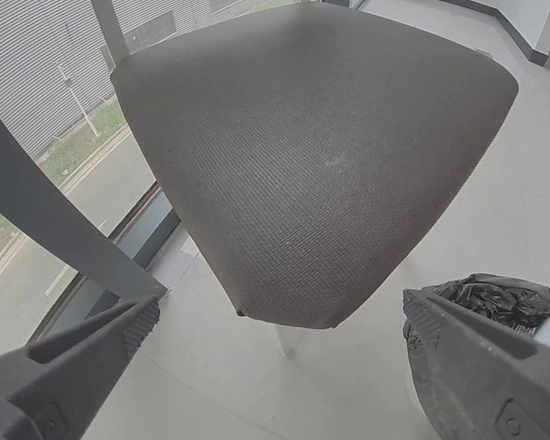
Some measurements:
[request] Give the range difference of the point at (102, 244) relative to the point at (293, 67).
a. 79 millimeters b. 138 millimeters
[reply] b. 138 millimeters
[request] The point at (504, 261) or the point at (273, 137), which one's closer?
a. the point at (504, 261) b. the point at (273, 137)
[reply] b. the point at (273, 137)
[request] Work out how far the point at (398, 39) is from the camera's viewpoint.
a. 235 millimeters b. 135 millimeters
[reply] a. 235 millimeters
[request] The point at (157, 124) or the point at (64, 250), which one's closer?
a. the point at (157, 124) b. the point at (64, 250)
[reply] a. the point at (157, 124)
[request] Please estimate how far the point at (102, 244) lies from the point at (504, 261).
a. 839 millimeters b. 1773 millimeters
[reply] a. 839 millimeters
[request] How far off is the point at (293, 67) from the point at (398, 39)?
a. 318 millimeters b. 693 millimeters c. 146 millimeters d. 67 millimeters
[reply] c. 146 millimeters
